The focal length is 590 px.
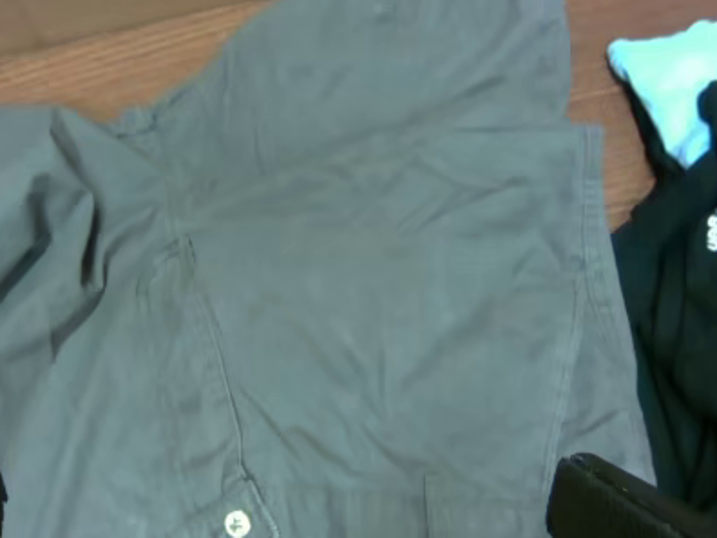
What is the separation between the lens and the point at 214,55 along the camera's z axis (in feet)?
1.54

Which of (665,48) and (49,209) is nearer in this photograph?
(49,209)

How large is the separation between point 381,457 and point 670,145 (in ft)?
0.96

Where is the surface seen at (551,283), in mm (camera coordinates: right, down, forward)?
(127, 10, 416)

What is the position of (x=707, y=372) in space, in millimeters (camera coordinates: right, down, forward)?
(197, 59, 365)

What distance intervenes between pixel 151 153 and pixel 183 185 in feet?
0.13

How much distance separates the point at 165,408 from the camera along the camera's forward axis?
36.4 cm

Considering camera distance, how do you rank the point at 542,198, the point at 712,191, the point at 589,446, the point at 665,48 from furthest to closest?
the point at 665,48 → the point at 542,198 → the point at 712,191 → the point at 589,446

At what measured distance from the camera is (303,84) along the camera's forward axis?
46.5cm

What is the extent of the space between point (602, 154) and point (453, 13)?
16.8 centimetres

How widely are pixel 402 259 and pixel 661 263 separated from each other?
0.17 m

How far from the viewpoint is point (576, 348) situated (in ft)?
1.30

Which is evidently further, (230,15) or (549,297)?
(230,15)

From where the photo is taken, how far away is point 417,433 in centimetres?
37.2

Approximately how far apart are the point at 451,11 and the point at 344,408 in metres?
0.34

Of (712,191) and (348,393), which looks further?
(712,191)

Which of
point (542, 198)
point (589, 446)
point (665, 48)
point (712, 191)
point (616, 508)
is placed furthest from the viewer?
point (665, 48)

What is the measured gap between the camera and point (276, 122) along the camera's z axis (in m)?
0.45

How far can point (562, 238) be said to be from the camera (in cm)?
43.1

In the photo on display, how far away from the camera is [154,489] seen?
344mm

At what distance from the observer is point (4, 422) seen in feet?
1.15

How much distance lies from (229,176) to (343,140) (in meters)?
0.09

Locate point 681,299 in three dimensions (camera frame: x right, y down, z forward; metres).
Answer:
(0.198, 0.019, 0.396)
